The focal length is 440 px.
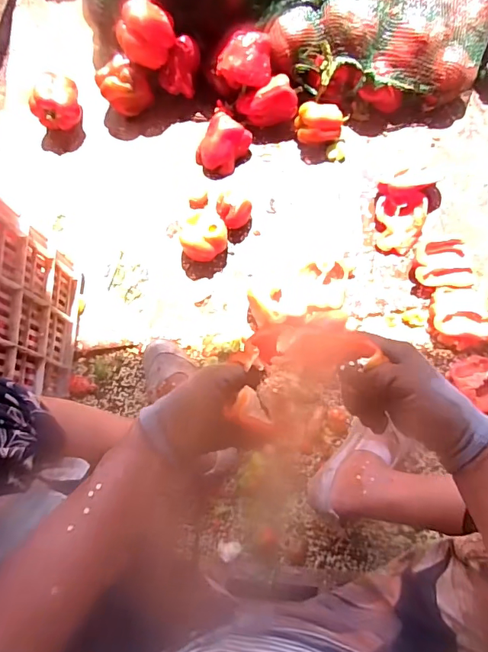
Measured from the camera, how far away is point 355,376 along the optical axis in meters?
0.39

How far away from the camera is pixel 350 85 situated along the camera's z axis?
2.898 ft

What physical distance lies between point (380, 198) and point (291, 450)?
1.624ft

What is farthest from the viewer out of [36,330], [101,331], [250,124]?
[250,124]

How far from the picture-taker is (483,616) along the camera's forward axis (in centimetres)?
39.3

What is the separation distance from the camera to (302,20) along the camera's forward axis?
84.2cm

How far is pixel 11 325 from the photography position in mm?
619

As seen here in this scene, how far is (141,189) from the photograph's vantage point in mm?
909

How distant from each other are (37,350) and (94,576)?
1.394ft

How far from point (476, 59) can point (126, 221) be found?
77.1 cm

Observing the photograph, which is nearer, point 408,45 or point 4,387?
point 4,387

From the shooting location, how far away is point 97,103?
0.98 meters

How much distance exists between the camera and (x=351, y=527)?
0.71m

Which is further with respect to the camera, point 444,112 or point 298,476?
point 444,112

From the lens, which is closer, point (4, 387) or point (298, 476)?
point (4, 387)

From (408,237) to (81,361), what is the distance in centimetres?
64.4

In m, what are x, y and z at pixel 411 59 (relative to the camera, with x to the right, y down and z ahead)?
(0.326, -0.519, 0.840)

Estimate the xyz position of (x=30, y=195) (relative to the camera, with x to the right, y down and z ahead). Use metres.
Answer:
(-0.435, -0.268, 0.899)

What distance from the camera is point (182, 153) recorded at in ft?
3.03

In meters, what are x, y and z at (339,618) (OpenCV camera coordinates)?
(0.096, 0.292, 0.451)

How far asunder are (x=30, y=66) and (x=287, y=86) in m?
0.63

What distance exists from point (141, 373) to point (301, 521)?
1.199 ft

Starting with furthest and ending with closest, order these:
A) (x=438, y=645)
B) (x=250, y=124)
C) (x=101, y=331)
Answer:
1. (x=250, y=124)
2. (x=101, y=331)
3. (x=438, y=645)
